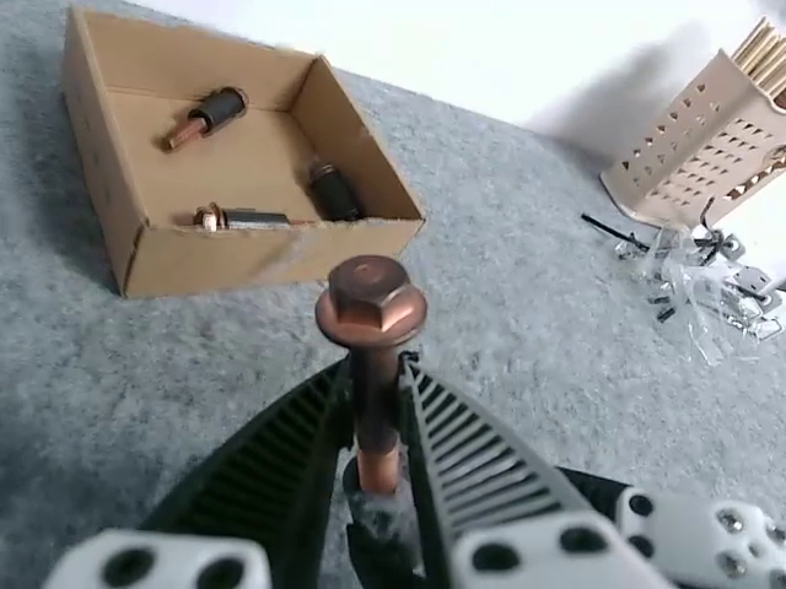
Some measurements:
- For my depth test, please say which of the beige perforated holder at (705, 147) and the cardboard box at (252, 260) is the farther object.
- the beige perforated holder
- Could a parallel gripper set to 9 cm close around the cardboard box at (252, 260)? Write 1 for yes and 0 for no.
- 0
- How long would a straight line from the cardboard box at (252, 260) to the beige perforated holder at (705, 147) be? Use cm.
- 46.4 cm
